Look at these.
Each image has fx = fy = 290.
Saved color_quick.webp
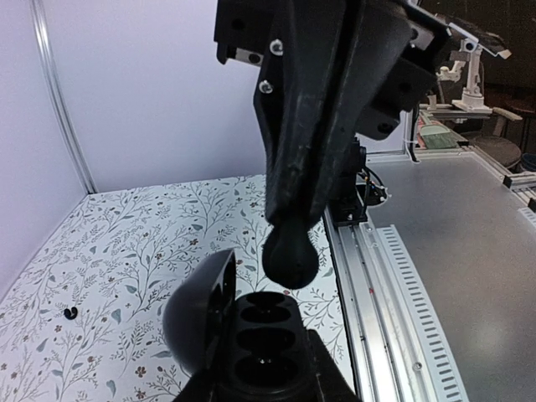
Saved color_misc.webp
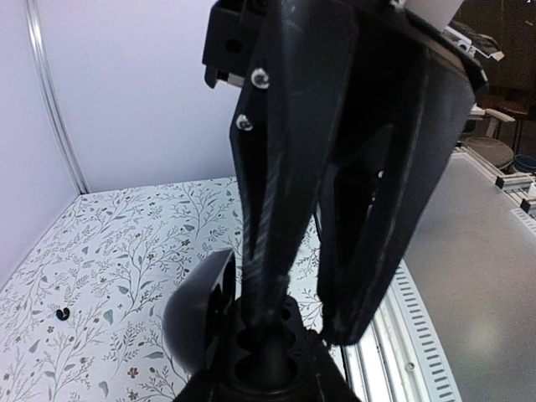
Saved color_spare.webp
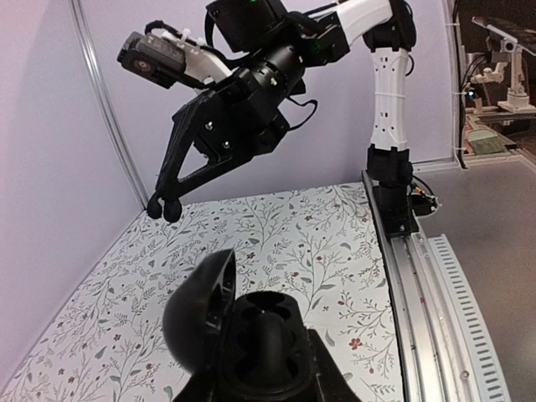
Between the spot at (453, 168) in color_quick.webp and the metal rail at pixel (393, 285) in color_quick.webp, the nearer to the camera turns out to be the metal rail at pixel (393, 285) in color_quick.webp.
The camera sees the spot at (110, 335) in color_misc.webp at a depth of 35.9 cm.
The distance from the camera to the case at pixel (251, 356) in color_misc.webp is 6.3 cm.
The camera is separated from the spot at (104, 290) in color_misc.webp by 44.2 cm.
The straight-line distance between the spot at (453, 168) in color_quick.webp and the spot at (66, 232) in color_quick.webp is 106.4 cm.
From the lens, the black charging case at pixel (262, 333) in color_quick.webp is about 7.9 cm away.
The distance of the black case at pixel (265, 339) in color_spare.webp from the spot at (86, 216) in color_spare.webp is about 81.1 cm.
